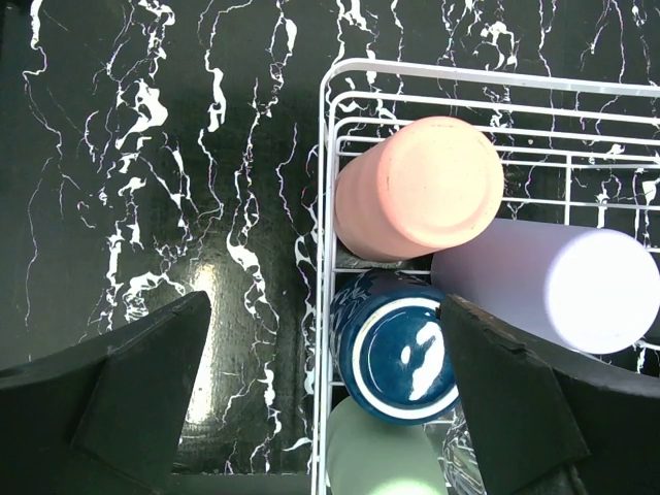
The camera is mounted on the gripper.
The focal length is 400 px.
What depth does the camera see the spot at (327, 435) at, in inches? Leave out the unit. 11.0
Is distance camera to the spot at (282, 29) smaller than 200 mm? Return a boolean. False
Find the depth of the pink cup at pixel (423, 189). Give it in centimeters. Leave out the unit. 18.1
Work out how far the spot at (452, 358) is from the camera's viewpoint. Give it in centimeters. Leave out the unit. 13.6
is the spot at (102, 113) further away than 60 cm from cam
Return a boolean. False
